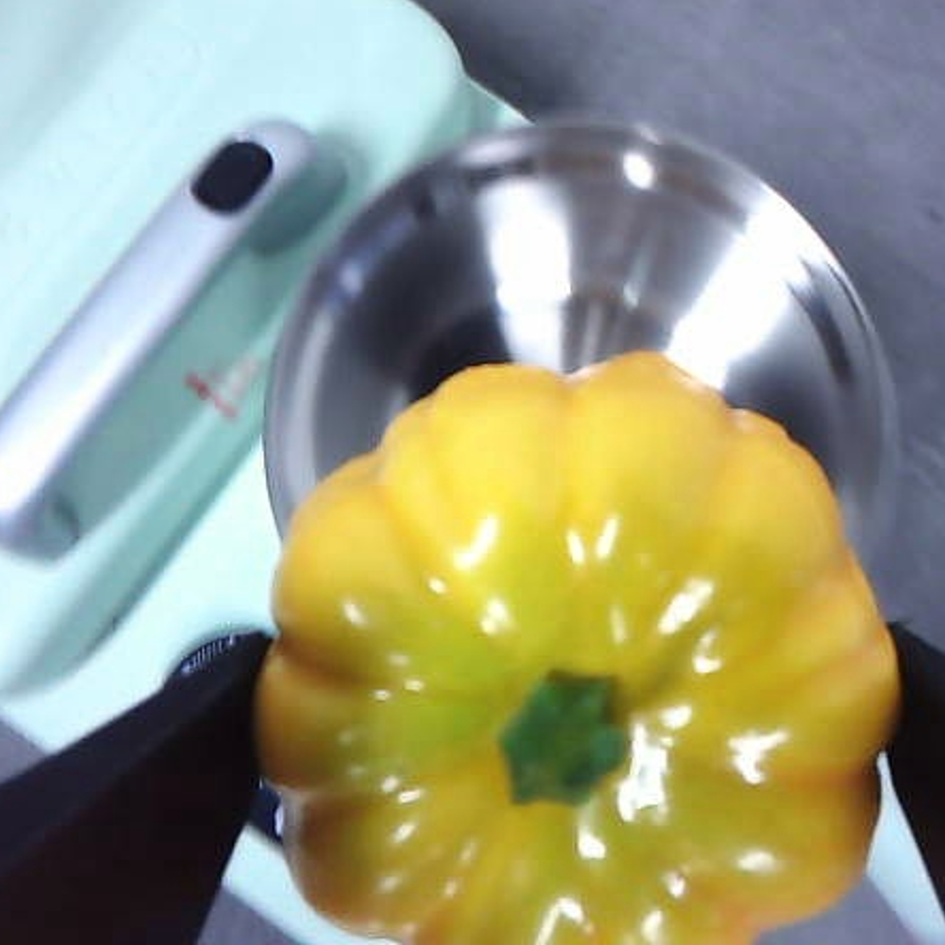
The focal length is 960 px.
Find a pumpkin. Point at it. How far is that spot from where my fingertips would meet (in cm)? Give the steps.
Where the fingertips would meet: pixel (579, 661), depth ~ 12.3 cm
Pumpkin: pixel (577, 745), depth ~ 8.9 cm
Ahead = object depth - fingertip depth = 8.9 - 12.3 = -3.4 cm
Right of the fingertips ~ 0.0 cm
Down from the fingertips ~ 0.0 cm
Total distance = sqrt(ahead**2 + right**2 + down**2) = sqrt((-3.4)**2 + 0.0**2 + 0.0**2) = 3.4 cm
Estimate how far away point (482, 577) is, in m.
0.092
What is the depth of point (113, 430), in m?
0.278
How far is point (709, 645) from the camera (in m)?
0.093
